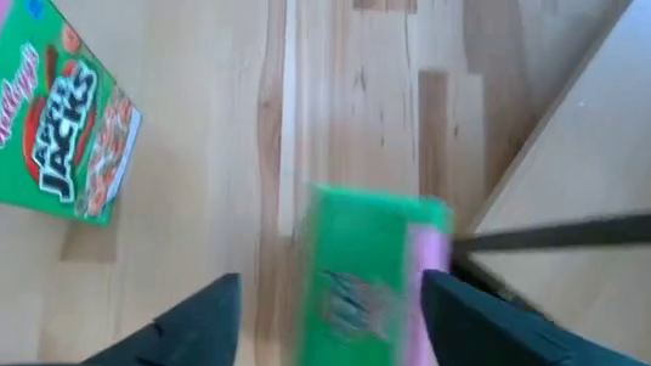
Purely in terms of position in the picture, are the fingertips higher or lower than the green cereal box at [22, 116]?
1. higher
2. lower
2. lower
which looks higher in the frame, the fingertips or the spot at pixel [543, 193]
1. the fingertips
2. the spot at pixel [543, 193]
2. the spot at pixel [543, 193]
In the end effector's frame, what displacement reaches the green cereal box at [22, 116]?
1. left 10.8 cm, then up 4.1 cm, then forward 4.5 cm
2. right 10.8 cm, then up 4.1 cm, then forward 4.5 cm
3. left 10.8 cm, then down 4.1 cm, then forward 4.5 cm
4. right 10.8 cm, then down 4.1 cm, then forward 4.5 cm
1. left 10.8 cm, then up 4.1 cm, then forward 4.5 cm
